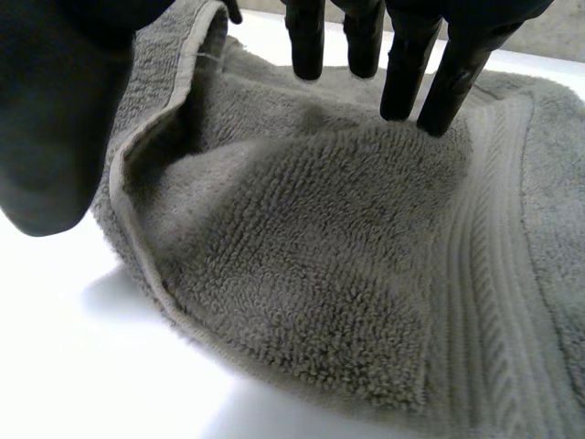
Q: I'd like the distance from the camera to the point at x=532, y=21. Roughly is fine. Tell me briefly.
A: Approximately 23 inches.
Q: Looking at this photo, what's the depth of the point at x=542, y=55? Roughly is fine. Tell me briefly.
A: About 24 inches.
Q: Please tell me the depth of the point at x=521, y=33 as seen from the camera. Roughly is fine. Tell me briefly.
A: 24 inches from the camera.
